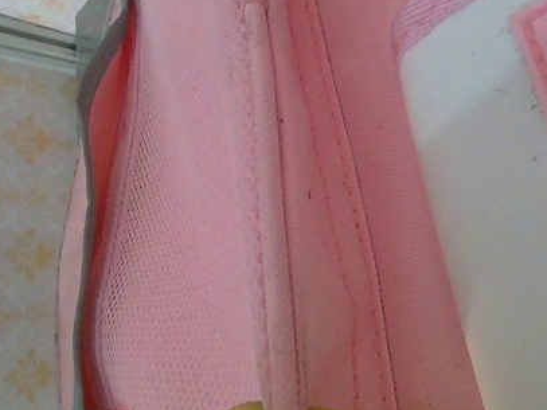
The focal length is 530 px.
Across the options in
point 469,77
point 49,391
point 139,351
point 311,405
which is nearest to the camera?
point 311,405

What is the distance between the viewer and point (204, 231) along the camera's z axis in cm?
12.1

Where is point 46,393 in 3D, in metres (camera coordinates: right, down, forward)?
(-0.268, 0.222, 0.615)

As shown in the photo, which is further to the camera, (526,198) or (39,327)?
(39,327)

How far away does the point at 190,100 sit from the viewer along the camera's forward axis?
128mm

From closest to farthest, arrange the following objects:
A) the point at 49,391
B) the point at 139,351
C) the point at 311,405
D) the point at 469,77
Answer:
the point at 311,405
the point at 469,77
the point at 139,351
the point at 49,391

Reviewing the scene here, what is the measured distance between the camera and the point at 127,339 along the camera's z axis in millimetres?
138

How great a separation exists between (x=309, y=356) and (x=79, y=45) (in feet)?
2.029

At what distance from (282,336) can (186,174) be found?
2.25 inches

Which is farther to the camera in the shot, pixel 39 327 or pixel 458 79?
pixel 39 327

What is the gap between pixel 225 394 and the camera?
110mm

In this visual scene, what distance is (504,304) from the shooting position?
0.101 m

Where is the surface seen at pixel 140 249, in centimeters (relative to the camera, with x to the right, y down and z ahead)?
(-3.5, 1.2, 14.0)

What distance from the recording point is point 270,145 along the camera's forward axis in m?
0.097

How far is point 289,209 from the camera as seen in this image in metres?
0.094

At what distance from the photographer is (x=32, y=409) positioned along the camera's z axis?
0.603 m

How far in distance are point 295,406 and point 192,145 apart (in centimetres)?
6.8

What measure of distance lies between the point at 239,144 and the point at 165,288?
0.048 m

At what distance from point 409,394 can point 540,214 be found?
4.5cm

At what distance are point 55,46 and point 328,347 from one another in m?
0.677

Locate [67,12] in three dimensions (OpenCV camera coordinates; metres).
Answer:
(-0.238, -0.222, 0.631)

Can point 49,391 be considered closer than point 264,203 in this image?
No

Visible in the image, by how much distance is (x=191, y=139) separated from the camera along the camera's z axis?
12.7 cm
